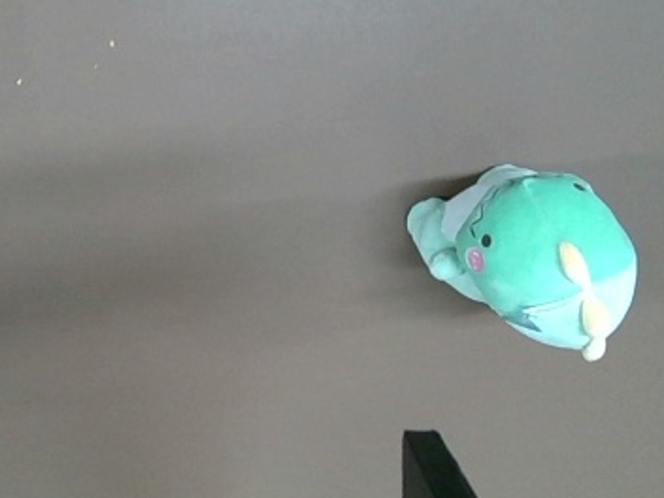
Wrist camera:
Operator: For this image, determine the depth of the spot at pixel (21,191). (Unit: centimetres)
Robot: ~57.5 centimetres
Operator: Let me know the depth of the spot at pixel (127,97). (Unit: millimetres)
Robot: ~566 millimetres
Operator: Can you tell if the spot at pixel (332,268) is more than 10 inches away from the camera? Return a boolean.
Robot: True
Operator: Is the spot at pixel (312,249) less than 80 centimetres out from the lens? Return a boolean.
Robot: True
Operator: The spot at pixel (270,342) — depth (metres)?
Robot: ~0.641 metres
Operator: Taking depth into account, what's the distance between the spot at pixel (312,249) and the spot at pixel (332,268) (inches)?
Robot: ~1.0 inches
